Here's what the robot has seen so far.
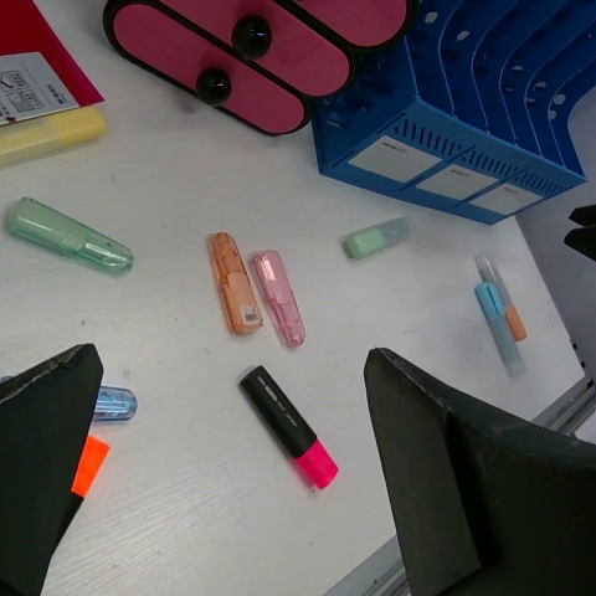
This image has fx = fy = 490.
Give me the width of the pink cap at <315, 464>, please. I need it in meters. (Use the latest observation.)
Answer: 0.031 metres
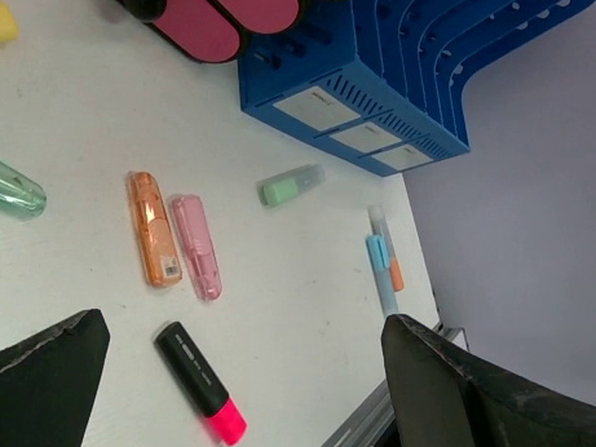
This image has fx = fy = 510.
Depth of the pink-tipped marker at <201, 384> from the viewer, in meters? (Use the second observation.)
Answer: 0.375 metres
